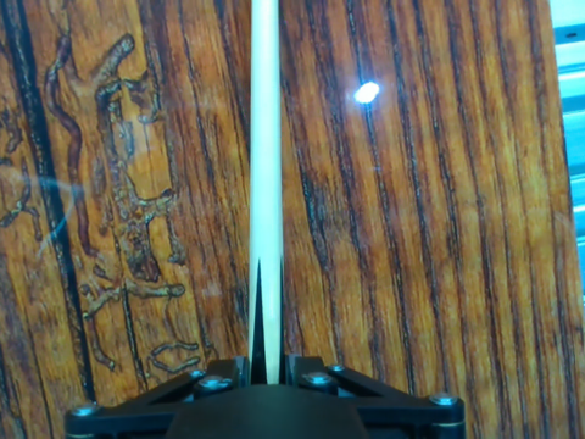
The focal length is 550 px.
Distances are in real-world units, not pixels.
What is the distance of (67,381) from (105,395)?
21mm

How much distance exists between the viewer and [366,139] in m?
0.302

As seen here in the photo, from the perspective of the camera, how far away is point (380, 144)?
30.4cm

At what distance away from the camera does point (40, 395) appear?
287 millimetres

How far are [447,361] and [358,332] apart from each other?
0.061m

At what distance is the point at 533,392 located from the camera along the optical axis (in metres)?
0.355

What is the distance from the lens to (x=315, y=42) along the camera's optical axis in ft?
0.938

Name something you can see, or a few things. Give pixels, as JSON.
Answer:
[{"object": "stick", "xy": [265, 171]}]

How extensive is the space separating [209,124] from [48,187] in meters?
0.085

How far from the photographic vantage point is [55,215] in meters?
0.272

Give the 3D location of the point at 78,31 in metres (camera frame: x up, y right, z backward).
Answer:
(0.090, -0.102, -0.260)

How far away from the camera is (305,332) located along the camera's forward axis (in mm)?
314

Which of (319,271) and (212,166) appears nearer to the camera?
(212,166)

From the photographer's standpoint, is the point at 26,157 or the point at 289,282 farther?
the point at 289,282

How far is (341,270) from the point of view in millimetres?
312

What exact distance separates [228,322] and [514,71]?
213mm

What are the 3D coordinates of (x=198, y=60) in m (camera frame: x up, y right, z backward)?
(0.080, -0.047, -0.274)

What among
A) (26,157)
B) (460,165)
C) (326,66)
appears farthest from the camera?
(460,165)
